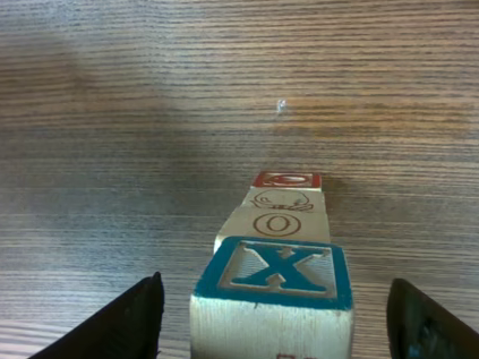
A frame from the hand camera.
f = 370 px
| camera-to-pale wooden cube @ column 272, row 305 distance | 6.4 cm |
